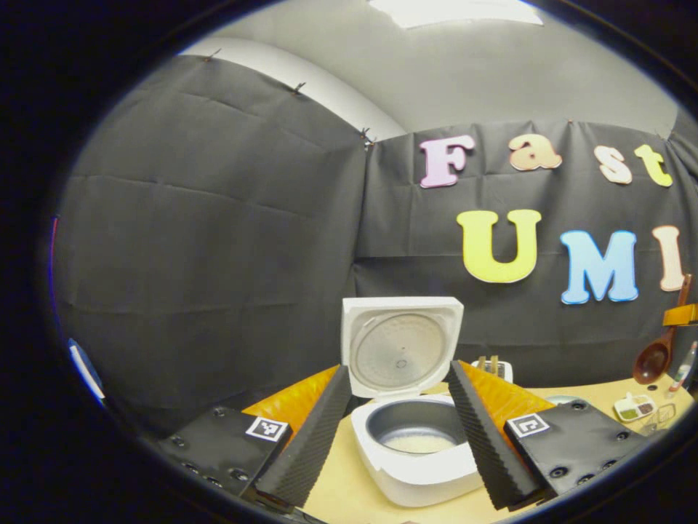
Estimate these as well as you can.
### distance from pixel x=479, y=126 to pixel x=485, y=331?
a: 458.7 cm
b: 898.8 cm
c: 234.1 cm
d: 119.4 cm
d: 119.4 cm

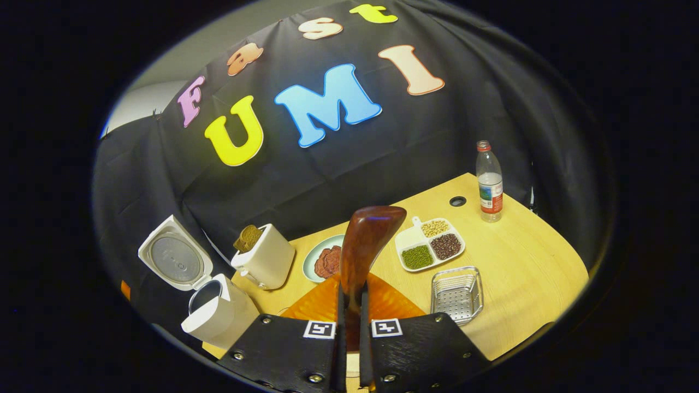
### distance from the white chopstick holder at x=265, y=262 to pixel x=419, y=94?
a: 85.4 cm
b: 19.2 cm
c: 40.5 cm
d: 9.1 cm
a: 85.4 cm

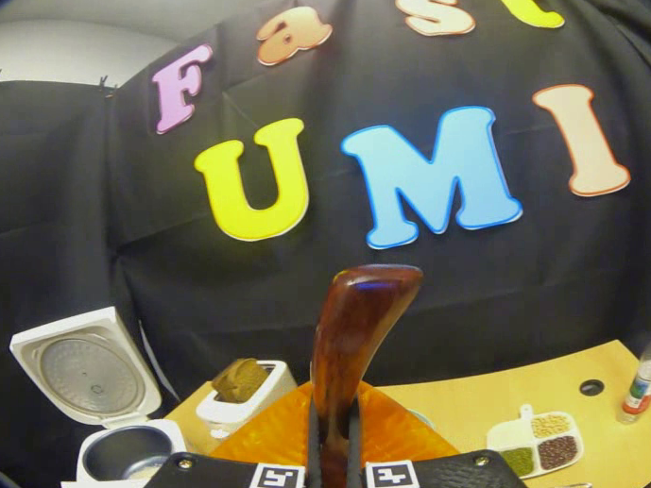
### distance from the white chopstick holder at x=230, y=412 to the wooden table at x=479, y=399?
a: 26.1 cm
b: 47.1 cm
b: 47.1 cm

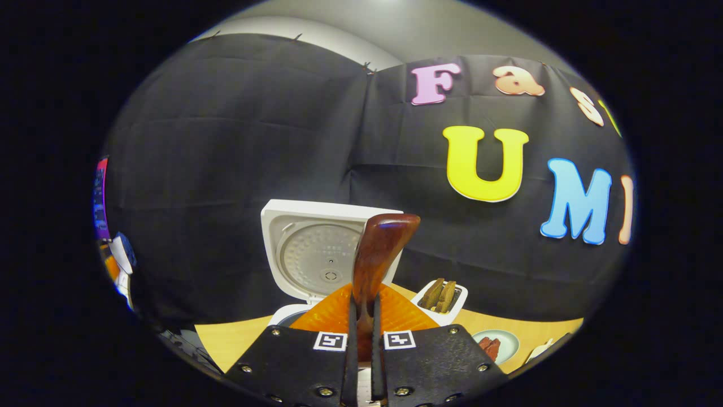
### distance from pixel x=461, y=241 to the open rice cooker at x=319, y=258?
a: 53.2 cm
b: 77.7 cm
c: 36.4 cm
a: 53.2 cm

